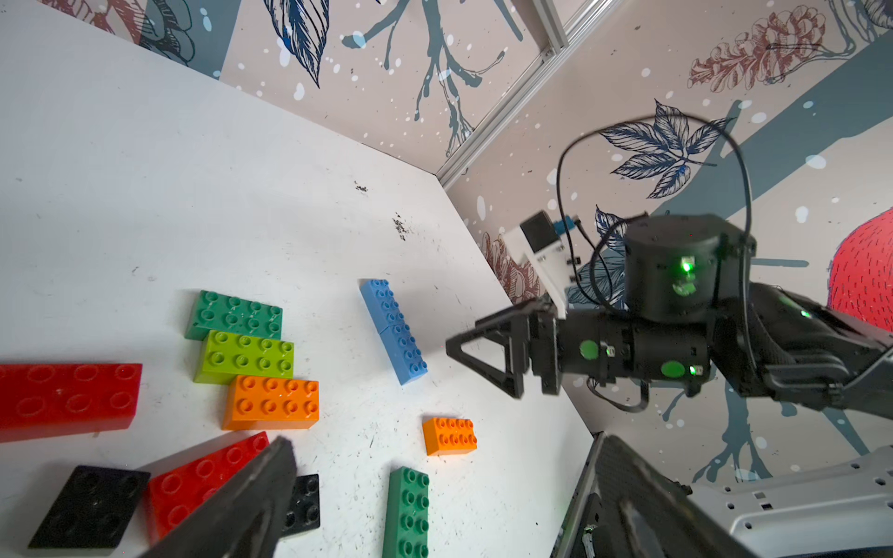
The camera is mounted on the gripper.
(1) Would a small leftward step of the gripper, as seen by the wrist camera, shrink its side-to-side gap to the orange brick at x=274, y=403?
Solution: Yes
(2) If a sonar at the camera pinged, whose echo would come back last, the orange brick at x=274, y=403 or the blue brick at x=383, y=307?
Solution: The blue brick
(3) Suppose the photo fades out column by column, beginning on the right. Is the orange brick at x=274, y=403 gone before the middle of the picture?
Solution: No
